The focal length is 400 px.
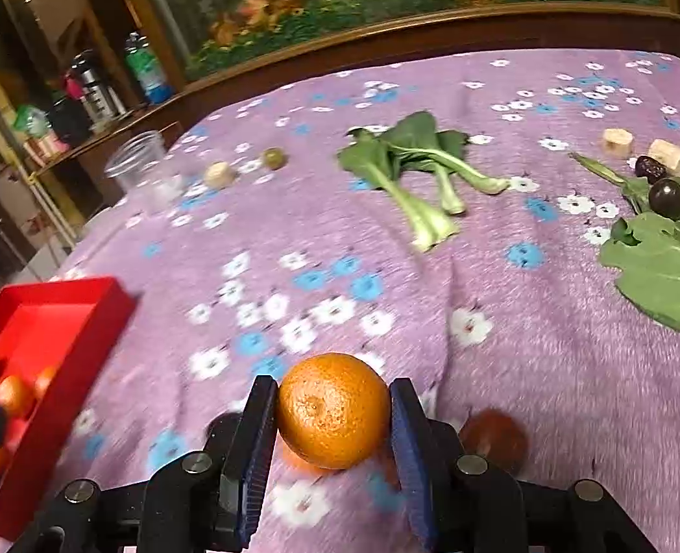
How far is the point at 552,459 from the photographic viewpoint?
0.450ft

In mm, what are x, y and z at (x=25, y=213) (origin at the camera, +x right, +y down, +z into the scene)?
(-3409, -710, 3301)

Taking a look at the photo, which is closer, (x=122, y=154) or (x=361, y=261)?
(x=361, y=261)

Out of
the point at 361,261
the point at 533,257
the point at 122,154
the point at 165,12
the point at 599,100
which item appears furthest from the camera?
the point at 165,12

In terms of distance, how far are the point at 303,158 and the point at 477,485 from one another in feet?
1.272

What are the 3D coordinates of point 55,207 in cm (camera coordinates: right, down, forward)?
(-157.8, -39.4, 178.2)

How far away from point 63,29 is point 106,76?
528mm

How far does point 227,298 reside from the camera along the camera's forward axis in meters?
0.280

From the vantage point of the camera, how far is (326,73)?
119.3 centimetres

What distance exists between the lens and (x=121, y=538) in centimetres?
5.9

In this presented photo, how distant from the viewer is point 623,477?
11.8cm

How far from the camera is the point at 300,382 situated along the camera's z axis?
0.369ft

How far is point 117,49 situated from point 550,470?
5.869 feet

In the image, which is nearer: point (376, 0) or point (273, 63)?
point (376, 0)

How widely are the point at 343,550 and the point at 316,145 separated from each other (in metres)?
0.389

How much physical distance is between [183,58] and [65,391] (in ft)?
4.845

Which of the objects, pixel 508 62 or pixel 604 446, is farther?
pixel 508 62

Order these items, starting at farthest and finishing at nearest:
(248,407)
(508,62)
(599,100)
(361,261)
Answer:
(508,62)
(599,100)
(361,261)
(248,407)

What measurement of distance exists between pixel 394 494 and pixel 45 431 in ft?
0.781

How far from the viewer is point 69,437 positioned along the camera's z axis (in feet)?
0.733

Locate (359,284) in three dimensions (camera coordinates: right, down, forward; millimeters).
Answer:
(12, 5, 248)

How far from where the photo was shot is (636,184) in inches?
8.85

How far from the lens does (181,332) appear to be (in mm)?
269
